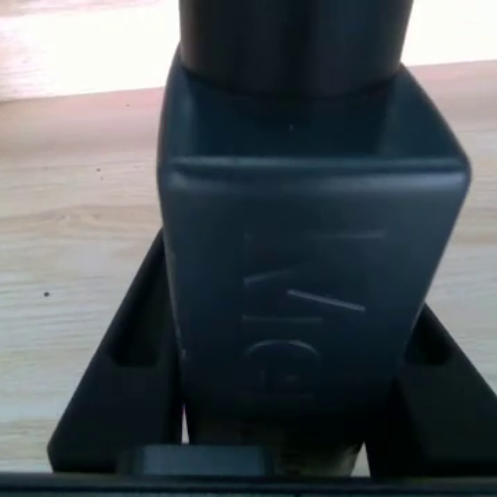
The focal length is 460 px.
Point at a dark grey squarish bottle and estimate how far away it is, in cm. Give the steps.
Position in the image: (314, 166)
Edge pixels: (162, 209), (459, 209)
Size in pixels = 459 - 162 = 297 px
Actual size ≈ 3.4 cm
Distance = focal length × actual size / size in pixels = 460 × 3.4 / 297 = 5.3 cm
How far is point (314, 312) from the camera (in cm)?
6.3
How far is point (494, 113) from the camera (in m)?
0.348
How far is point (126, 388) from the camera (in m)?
0.075
